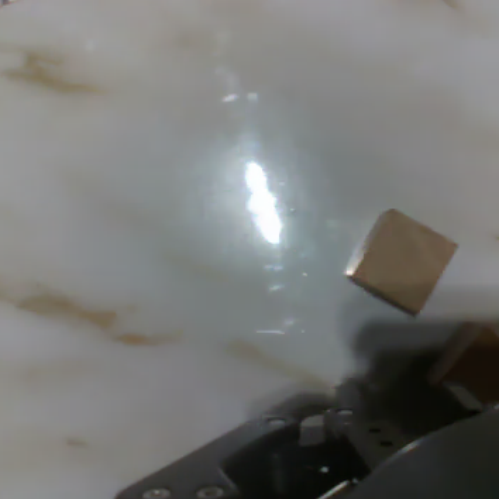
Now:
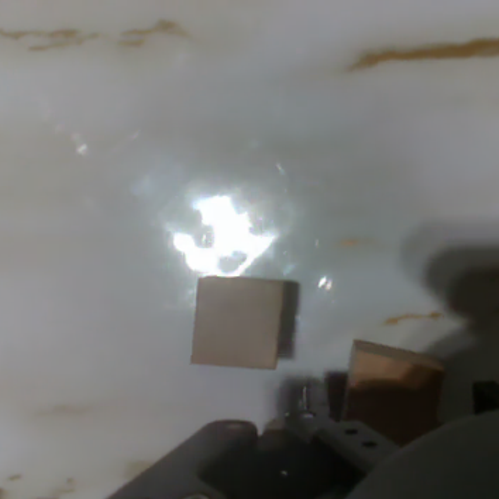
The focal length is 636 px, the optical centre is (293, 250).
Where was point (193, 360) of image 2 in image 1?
[354, 279]
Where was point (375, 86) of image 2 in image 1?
out of view
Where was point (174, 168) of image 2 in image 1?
[387, 112]
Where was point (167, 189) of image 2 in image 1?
[373, 127]
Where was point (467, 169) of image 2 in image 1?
out of view
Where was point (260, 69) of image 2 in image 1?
[497, 63]
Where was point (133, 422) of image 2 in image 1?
[255, 308]
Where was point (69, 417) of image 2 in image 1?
[203, 280]
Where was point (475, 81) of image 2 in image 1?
out of view
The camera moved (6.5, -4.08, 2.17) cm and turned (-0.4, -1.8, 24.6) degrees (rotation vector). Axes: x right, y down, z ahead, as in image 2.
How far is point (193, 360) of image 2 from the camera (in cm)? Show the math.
Same point in image 1: (354, 279)
Lens distortion: small
Without the rotation = (354, 279) rotated by (0.4, 1.8, -24.6) degrees = (379, 242)
Disparity in x = 379 − 193 = 186 px
Pixels from centre = 379 − 293 = 86 px
Depth = (focal length × move right − pixels from centre × move ahead) / disparity = (636 × 6.5 − 86 × 2.17) / 186 = (4134 − 186.62) / 186 = 3947.38 / 186 = 21.2 cm
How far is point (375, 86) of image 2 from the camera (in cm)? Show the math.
Same point in image 1: out of view, so can't triangulate
Estimated depth ≈ 24.0 cm
